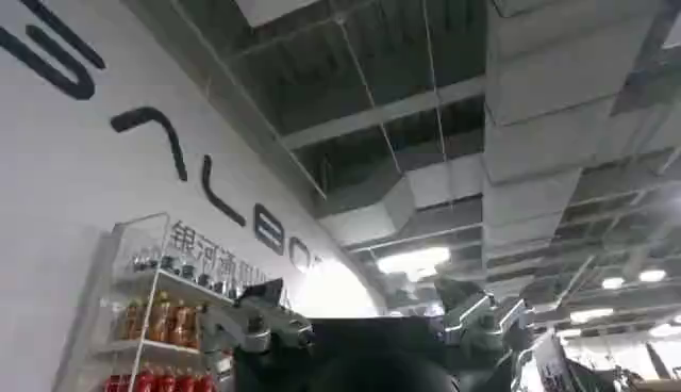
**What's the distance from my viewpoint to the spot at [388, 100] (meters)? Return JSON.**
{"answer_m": 1.55}

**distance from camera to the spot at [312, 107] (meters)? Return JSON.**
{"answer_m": 1.67}

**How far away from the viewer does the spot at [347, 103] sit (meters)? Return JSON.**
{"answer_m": 1.62}

